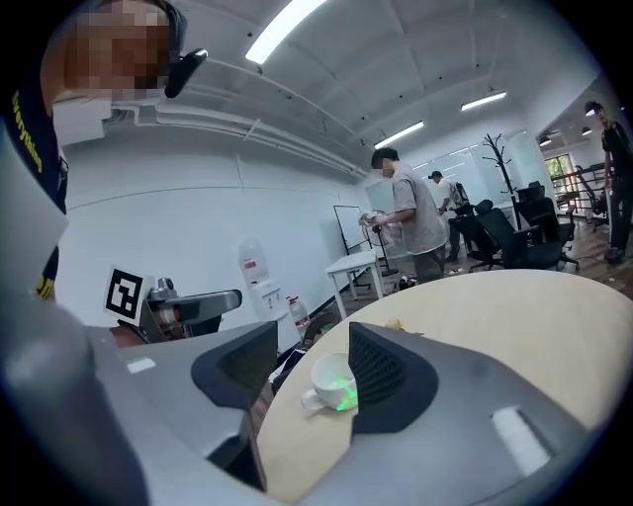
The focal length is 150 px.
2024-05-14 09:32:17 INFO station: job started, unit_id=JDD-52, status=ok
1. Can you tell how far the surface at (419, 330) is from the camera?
about 1.2 ft
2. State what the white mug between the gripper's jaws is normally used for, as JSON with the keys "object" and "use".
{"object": "white mug", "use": "holding drinks"}
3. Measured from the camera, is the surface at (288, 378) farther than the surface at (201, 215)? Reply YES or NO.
NO
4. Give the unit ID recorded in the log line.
The unit ID is JDD-52.
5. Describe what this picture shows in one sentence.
A gripper reaches toward a white mug on a light wooden table in a white-walled room, with several people and black office chairs in the background.
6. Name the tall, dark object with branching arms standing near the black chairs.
It looks like a coat rack.
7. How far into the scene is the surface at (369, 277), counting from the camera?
about 11.1 ft
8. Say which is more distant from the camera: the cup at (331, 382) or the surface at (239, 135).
the surface at (239, 135)
